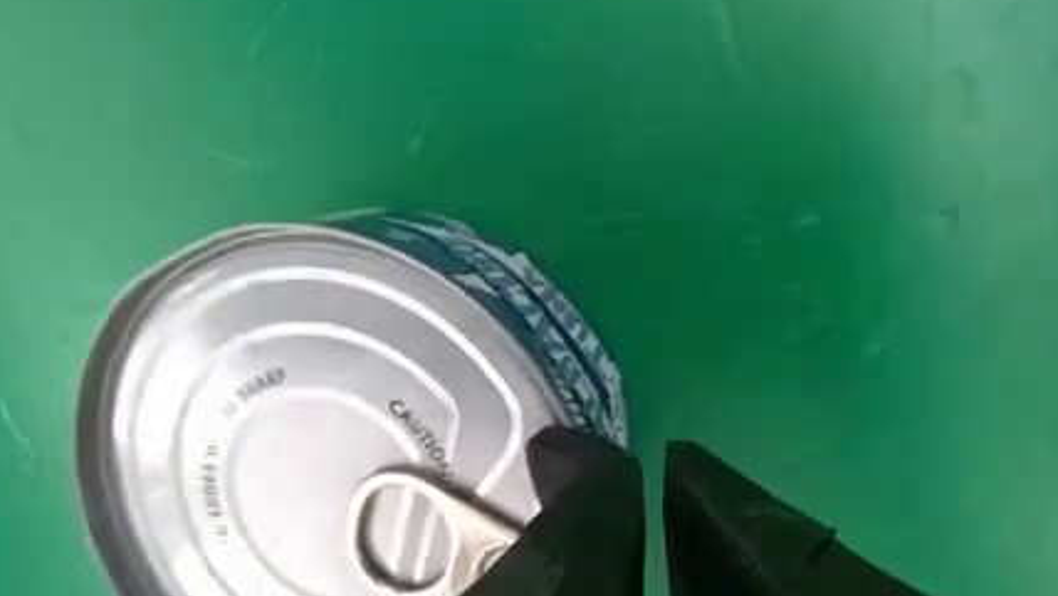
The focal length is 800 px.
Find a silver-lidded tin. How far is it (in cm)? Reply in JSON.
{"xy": [334, 352], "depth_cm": 11.4}
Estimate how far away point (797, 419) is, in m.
0.124
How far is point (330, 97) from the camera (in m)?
0.130
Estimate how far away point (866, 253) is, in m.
0.115
